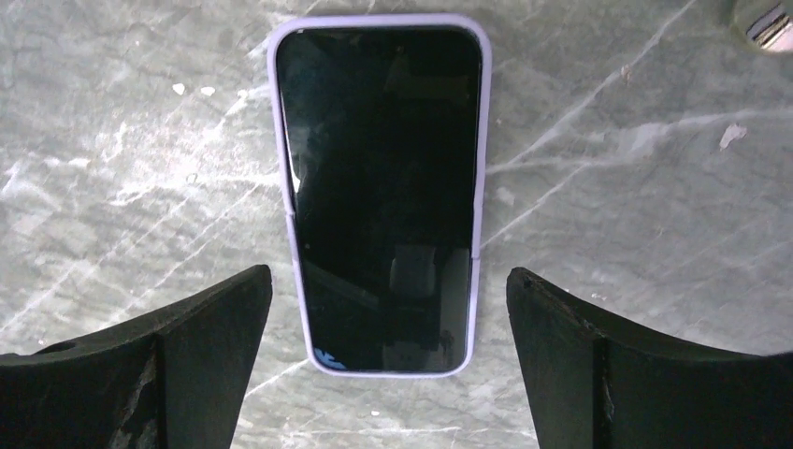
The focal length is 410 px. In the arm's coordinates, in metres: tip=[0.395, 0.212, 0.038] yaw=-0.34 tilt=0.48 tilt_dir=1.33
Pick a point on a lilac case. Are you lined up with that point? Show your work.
Lilac case: pixel (382, 187)
Spot straight below the gripper: (392, 252)
Gap right in the image ≈ -0.003 m
Gap up in the image ≈ 0.027 m
Image right, in the arm's axes = (cos(yaw), sin(yaw)) = (cos(-0.34), sin(-0.34)) = (0.943, -0.333)
Image up, in the arm's axes = (-sin(yaw), cos(yaw)) = (0.333, 0.943)
Move = gap right * image right + gap up * image up = -0.003 * (0.943, -0.333) + 0.027 * (0.333, 0.943) = (0.006, 0.026) m
Target = tip + move = (0.395, 0.212) + (0.006, 0.026) = (0.401, 0.238) m
Length of the move = sqrt(0.006^2 + 0.026^2) = 0.027 m
Lined up (within 0.02 m)? 0.027 >= 0.02, so no
